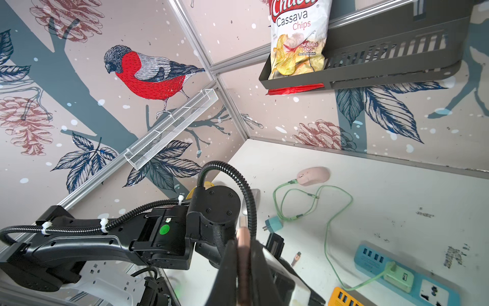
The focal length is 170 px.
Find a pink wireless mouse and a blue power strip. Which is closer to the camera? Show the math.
Pink wireless mouse: pixel (316, 174), depth ≈ 61.3 cm
Blue power strip: pixel (428, 293), depth ≈ 32.2 cm
Depths: 32.2 < 61.3
Closer to the camera: blue power strip
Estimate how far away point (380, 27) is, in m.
0.364
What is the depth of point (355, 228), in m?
0.474
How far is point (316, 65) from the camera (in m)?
0.424
